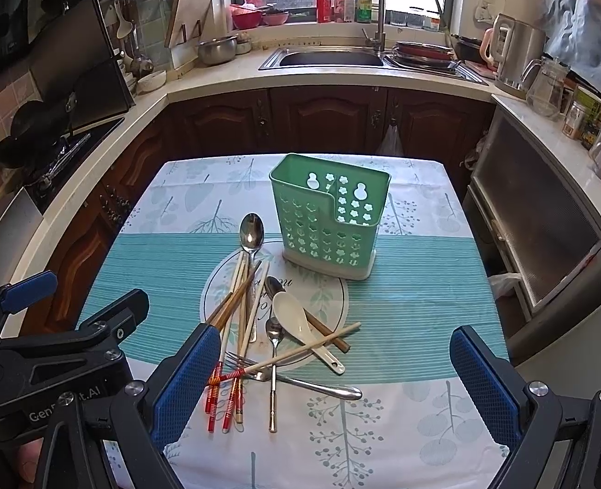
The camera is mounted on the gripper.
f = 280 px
- What's the length of the vector from the empty caddy at 329,216 to the spot at 150,207? I need it in mm.
- 426 mm
- What distance is the desk at 415,303 from the camera at? I need it in mm.
- Approximately 363 mm.
- Where along the depth axis is the empty caddy at 329,216, counting from the camera? I need it in mm.
- It's roughly 323 mm from the lens.
- how far away is the spot at 291,146 from the camera in this shot
I need it in mm.
- Around 952 mm.
- What depth does the camera see the spot at 310,140 at? I need it in mm.
- Maybe 928 mm.
- Could you estimate how far the spot at 397,195 is from the camera? I need it in mm.
- Somewhere near 509 mm.
